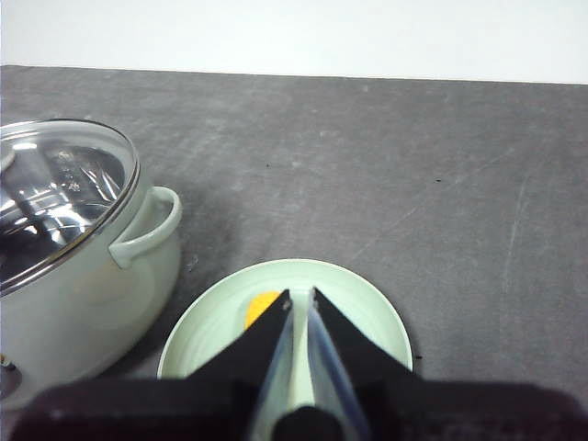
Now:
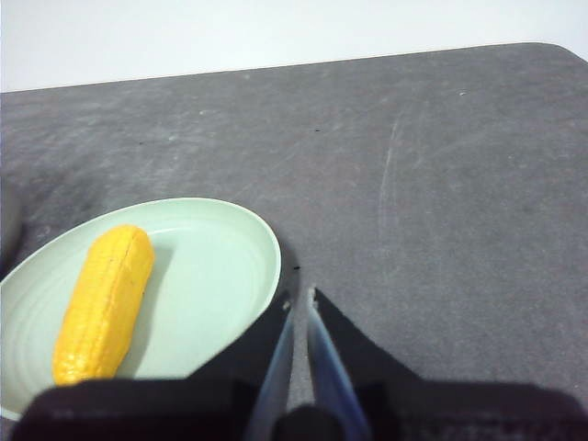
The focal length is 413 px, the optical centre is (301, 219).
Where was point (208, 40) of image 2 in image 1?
[331, 46]
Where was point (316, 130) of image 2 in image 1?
[437, 181]
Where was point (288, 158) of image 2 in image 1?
[409, 214]
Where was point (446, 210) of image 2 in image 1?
[569, 320]
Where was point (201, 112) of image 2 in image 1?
[321, 133]
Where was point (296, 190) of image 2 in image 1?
[417, 259]
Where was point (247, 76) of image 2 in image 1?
[366, 88]
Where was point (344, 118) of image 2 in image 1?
[467, 168]
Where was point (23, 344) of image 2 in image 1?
hidden
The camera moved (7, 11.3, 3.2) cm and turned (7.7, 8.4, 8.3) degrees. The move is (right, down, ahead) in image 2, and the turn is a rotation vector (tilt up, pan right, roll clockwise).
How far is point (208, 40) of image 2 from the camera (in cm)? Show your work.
In image 1: (331, 46)
Lens distortion: small
Without the rotation = (331, 46) rotated by (-7.7, -8.4, -8.3) degrees = (250, 109)
Shift in y = 109 − 40 = 69 px
Pixels from centre = 109 − 219 = -110 px
Depth = (focal length × move down − pixels from centre × move ahead) ÷ shift = (413 × 11.3 − (-110) × 3.2) ÷ 69 = (4666.9 − (-352)) ÷ 69 = 5018.9 ÷ 69 = 72.7 cm
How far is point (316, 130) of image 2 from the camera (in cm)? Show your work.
In image 1: (437, 181)
Lens distortion: small
Without the rotation = (437, 181) rotated by (-7.7, -8.4, -8.3) degrees = (369, 223)
Shift in y = 223 − 130 = 93 px
Pixels from centre = 223 − 219 = 4 px
Depth = (focal length × move down − pixels from centre × move ahead) ÷ shift = (413 × 11.3 − 4 × 3.2) ÷ 93 = (4666.9 − 12.8) ÷ 93 = 4654.1 ÷ 93 = 50.0 cm
